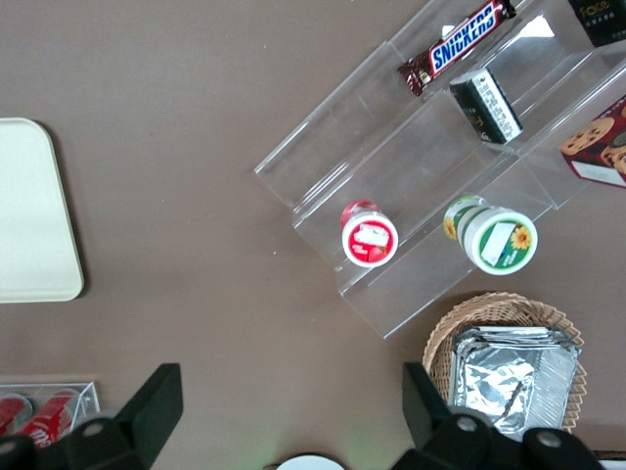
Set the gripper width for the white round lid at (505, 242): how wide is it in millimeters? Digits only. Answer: 56
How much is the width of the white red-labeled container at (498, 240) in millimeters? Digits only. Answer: 50
